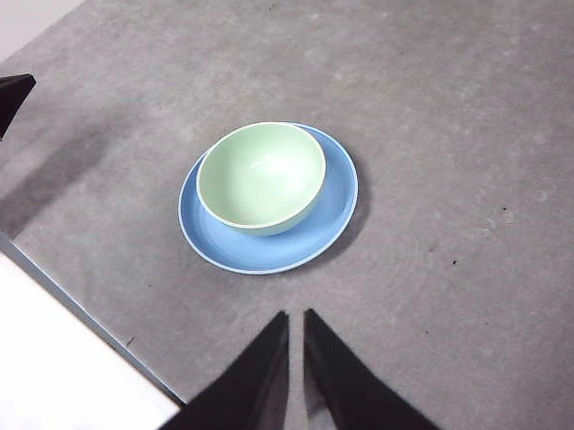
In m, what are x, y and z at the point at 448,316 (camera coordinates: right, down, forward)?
(0.148, 0.093, 0.403)

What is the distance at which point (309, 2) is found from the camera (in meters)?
0.689

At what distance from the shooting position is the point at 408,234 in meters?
0.452

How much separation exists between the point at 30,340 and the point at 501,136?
21.81 inches

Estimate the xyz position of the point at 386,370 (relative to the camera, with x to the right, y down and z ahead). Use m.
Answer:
(0.088, 0.137, 0.386)

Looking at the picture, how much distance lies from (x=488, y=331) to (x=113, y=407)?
1.143ft

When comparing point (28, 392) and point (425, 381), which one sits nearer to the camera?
point (425, 381)

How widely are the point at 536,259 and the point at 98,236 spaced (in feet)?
1.536

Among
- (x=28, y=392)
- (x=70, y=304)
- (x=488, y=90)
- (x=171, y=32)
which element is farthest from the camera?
(x=171, y=32)

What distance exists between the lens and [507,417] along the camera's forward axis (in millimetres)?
352

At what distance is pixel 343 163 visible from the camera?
0.489 m

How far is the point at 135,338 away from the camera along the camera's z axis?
1.456 ft

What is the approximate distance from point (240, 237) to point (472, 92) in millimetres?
333

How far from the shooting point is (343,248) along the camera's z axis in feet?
1.496

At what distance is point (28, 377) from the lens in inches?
17.39

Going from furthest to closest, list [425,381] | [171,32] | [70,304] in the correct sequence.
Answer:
[171,32]
[70,304]
[425,381]

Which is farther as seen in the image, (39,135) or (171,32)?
(171,32)

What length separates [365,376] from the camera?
8.5 centimetres

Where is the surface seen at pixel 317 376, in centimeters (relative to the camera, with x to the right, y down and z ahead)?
(0.6, 3.4, 9.3)

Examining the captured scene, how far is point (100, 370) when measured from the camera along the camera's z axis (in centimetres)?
43.3

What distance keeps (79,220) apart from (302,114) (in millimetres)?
303

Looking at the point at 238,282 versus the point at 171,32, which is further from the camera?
the point at 171,32

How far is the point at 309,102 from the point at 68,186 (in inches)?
12.86
